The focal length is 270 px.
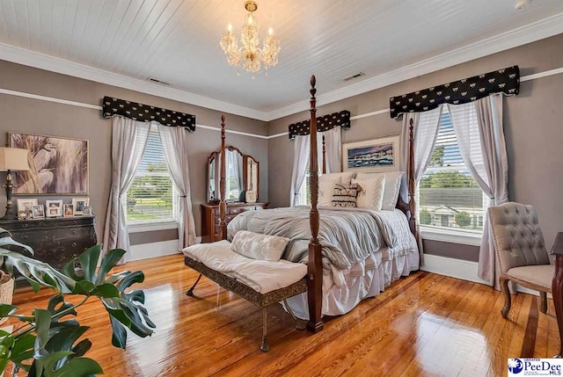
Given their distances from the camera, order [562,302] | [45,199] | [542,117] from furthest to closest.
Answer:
[45,199]
[542,117]
[562,302]

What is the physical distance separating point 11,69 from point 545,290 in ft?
19.1

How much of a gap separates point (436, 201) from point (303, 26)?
2.78m

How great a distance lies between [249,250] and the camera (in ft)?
8.59

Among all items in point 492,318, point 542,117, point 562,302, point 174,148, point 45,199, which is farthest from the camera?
point 174,148

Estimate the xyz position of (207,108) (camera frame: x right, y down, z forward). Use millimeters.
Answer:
(-1397, -1505, 5148)

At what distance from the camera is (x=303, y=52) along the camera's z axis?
11.2 feet

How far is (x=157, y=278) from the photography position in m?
3.51

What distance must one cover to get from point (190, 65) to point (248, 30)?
1617mm

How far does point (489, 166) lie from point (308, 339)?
276 cm

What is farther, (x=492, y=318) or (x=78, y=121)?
(x=78, y=121)

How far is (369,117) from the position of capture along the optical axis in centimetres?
433

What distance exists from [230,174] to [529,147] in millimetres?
4399

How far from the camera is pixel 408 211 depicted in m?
3.72

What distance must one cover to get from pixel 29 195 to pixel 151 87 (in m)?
2.25

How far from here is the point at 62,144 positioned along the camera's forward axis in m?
3.66

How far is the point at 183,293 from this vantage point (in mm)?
3008

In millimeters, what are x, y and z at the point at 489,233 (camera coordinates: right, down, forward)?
(2363, 510, 3111)

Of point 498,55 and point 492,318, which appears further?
point 498,55

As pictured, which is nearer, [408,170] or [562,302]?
[562,302]

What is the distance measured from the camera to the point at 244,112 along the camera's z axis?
18.7ft

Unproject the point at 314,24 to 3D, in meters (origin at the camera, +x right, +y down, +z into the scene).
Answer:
(0.34, -1.69, 2.81)

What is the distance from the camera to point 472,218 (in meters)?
3.40
